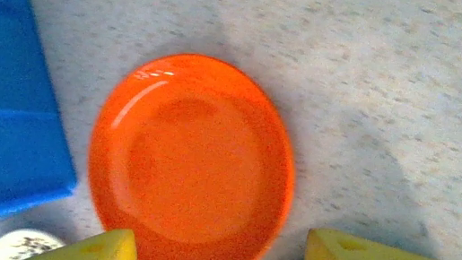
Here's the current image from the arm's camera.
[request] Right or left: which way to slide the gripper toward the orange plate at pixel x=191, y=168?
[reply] It's left for the orange plate at pixel x=191, y=168.
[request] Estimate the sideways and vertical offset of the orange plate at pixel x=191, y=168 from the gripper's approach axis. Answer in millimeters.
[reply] It's 18 mm to the left and 67 mm down in the gripper's frame.
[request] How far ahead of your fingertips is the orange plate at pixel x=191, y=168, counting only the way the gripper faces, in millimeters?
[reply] Roughly 133 mm ahead of the tips.
